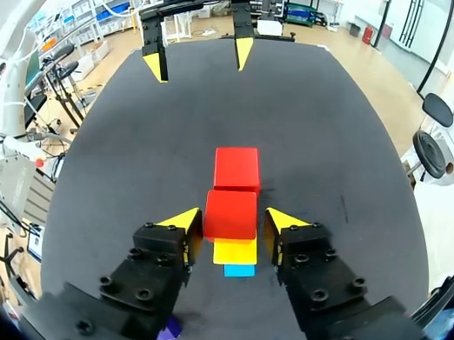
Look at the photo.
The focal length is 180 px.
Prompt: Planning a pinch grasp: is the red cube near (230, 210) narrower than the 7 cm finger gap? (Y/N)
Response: Y

